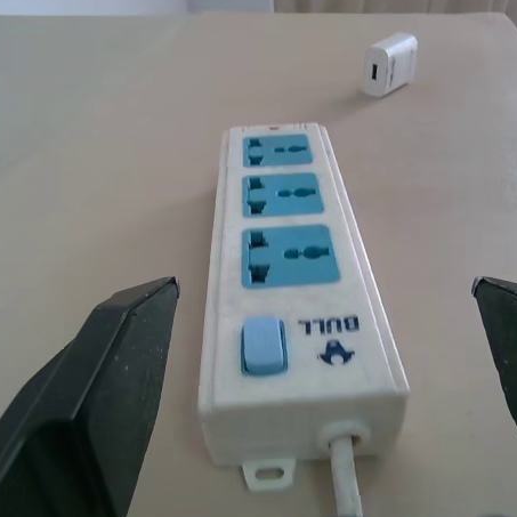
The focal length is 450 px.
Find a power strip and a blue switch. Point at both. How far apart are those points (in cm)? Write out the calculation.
Power strip: at (301, 374), depth ~ 11.3 cm
Blue switch: at (264, 352), depth ~ 11.6 cm
Gap across the image ~ 1.1 cm
Depth gap = 11.6 - 11.3 = 0.3 cm
Distance = sqrt(gap across the image**2 + depth gap**2) = sqrt(1.1**2 + 0.3**2) = 1.1 cm
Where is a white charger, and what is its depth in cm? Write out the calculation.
Position in the image: (390, 58)
Edges: (390, 37), (390, 91)
Apparent size = 91 - 37 = 54 px
True size ~ 4.0 cm
Depth = focal length * true size / apparent size = 450 * 4.0 / 54 = 33.3 cm
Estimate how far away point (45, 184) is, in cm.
27.0
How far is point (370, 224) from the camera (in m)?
0.225
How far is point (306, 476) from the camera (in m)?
0.132
